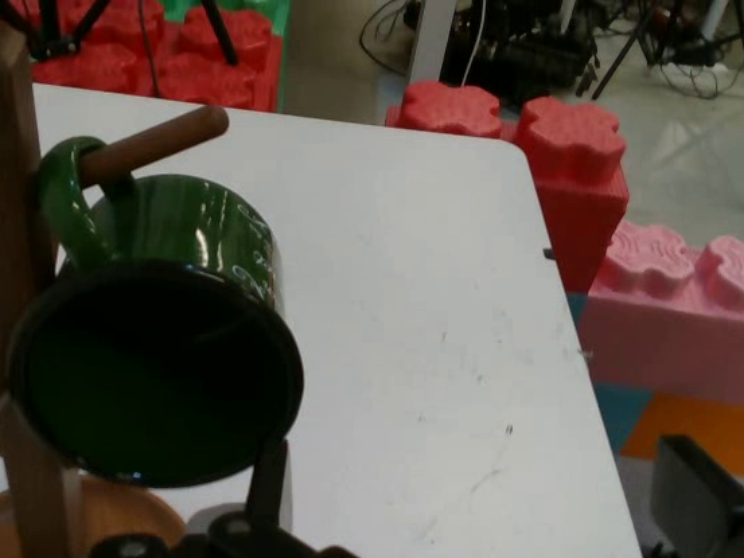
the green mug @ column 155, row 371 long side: 11cm.
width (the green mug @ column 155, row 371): 7cm.
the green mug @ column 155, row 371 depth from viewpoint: 31cm.
